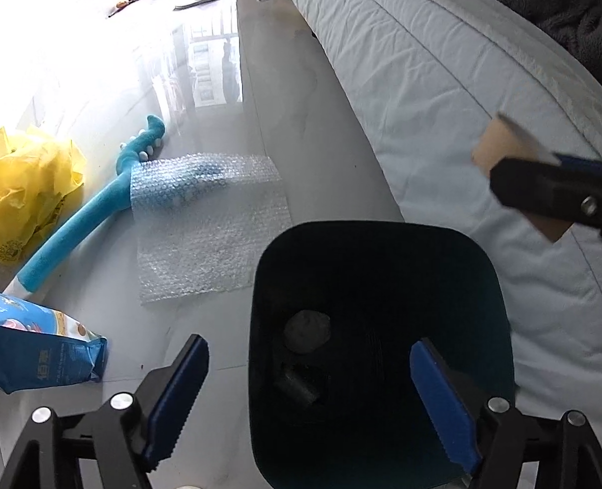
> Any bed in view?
yes
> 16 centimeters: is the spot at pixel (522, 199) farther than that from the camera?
no
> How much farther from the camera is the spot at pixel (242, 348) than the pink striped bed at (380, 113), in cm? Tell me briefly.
I'd need a view that shows the pink striped bed, and this one doesn't.
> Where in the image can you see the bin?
(381, 363)
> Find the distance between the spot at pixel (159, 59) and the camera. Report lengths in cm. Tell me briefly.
The camera is 81.2 centimeters from the spot at pixel (159, 59).
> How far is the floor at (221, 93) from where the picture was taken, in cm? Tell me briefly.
The floor at (221, 93) sits about 73.5 centimeters away.
